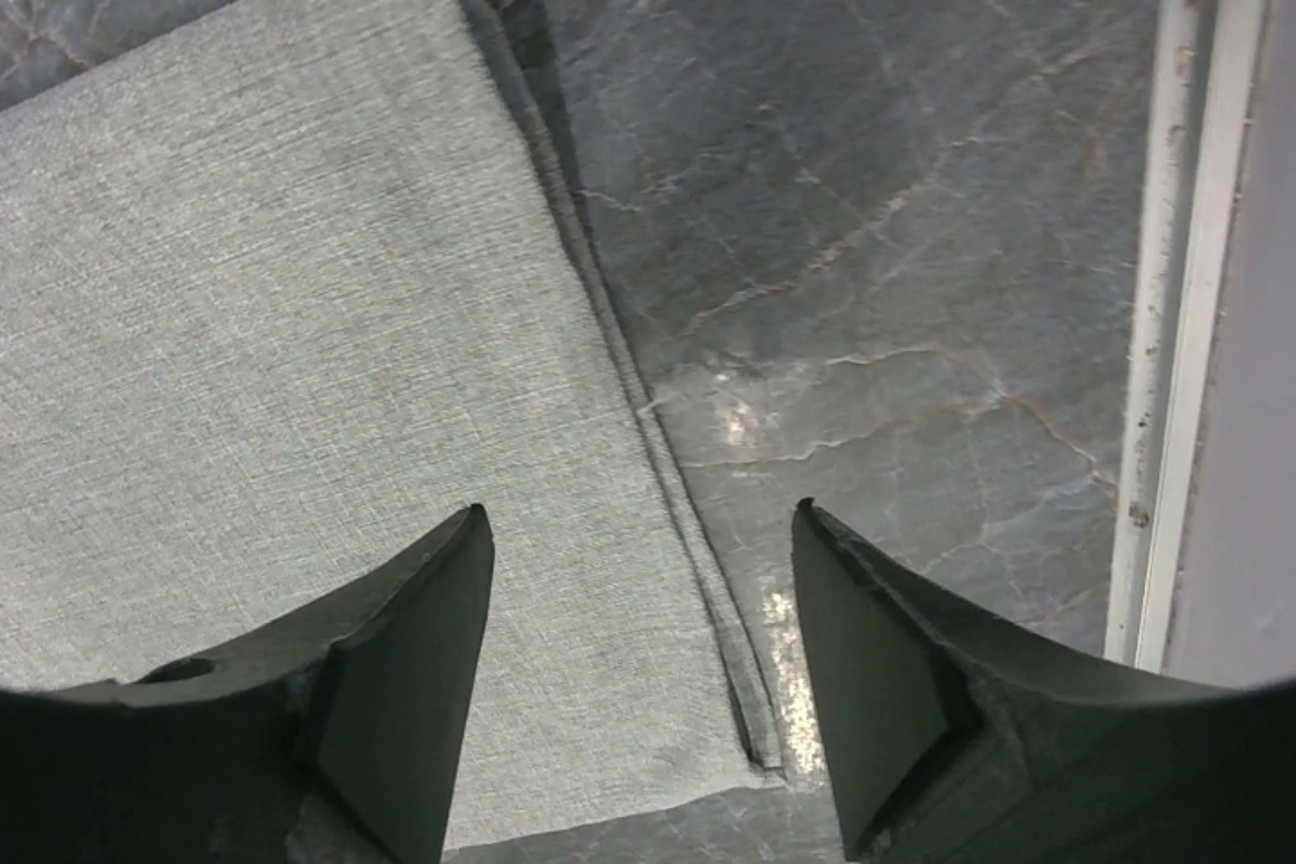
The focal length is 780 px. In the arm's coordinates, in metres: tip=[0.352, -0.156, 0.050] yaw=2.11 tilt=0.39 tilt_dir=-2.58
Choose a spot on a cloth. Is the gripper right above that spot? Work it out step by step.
Cloth: at (247, 342)
Going straight down, the gripper lands at: (645, 417)
Gap right in the image ~ -0.093 m
Gap up in the image ~ 0.020 m
Image right, in the arm's axes = (cos(yaw), sin(yaw)) = (cos(2.11), sin(2.11)) = (-0.513, 0.858)
Image up, in the arm's axes = (-sin(yaw), cos(yaw)) = (-0.858, -0.513)
Move = gap right * image right + gap up * image up = -0.093 * (-0.513, 0.858) + 0.020 * (-0.858, -0.513) = (0.031, -0.090) m
New position = tip + move = (0.352, -0.156) + (0.031, -0.090) = (0.383, -0.246) m
Distance to move = sqrt(0.031**2 + (-0.090)**2) = 0.095 m
Lined up (within 0.02 m)? 0.095 >= 0.02, so no
